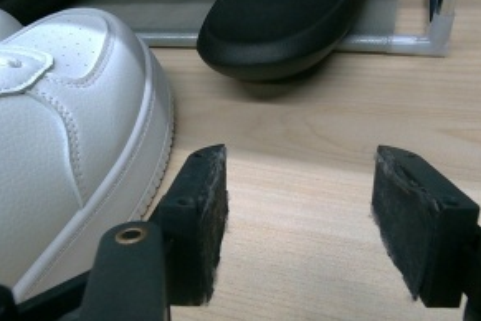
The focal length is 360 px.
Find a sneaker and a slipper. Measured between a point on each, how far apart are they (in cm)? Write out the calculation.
Sneaker: at (47, 105), depth ≈ 13.7 cm
Slipper: at (283, 15), depth ≈ 20.6 cm
Gap across the image ≈ 11.1 cm
Depth gap = 20.6 − 13.7 = 6.9 cm
Straight-line distance = √(gap across the image² + depth gap²) = √(11.1² + 6.9²) = 13.1 cm
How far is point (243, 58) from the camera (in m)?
0.19
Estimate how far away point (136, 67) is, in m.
0.18
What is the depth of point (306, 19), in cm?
19.8
